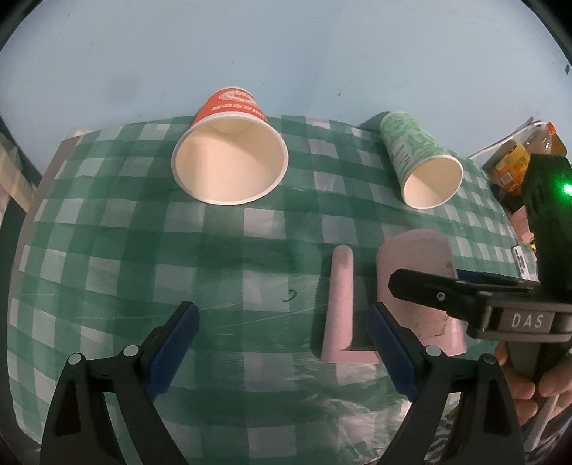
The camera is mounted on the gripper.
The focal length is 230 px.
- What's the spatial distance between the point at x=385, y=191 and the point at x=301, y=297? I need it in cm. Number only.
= 16.9
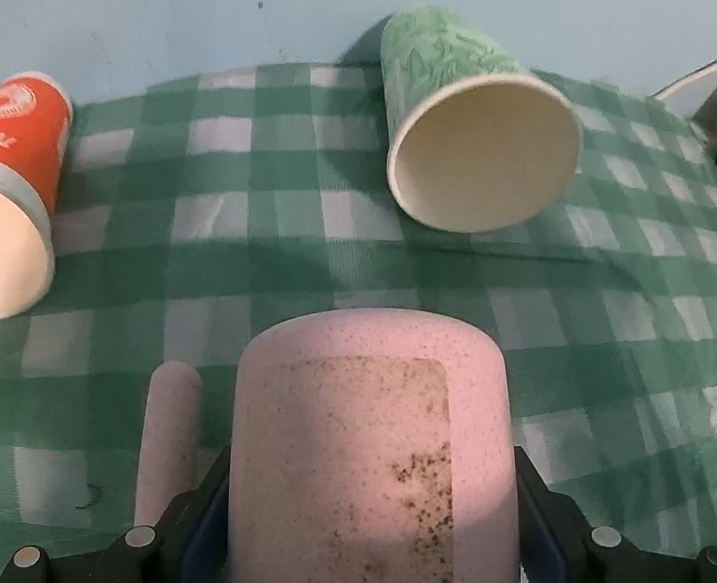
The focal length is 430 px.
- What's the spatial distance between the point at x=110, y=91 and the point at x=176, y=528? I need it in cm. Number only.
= 26.7
